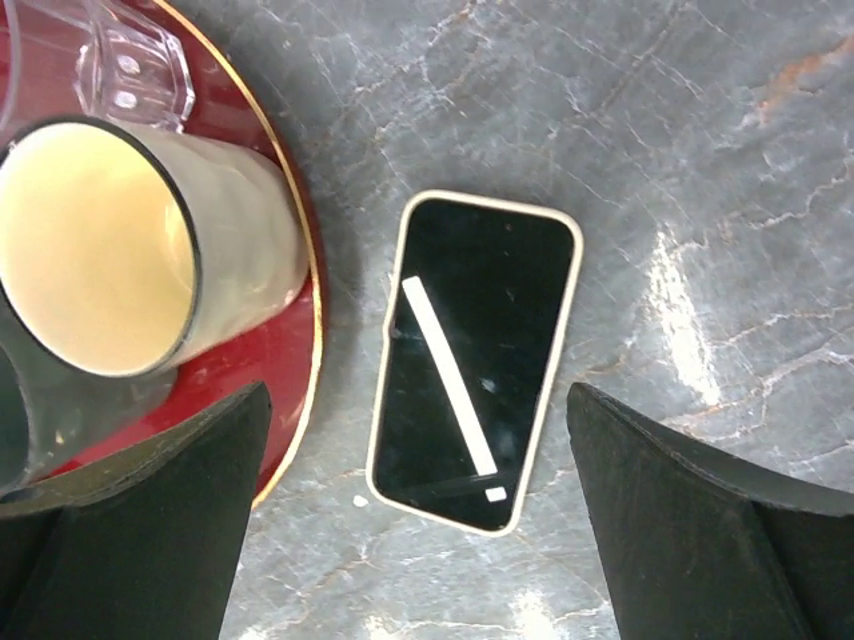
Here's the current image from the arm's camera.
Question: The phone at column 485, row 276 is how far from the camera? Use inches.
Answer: 8.6 in

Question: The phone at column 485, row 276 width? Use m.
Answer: 0.076 m

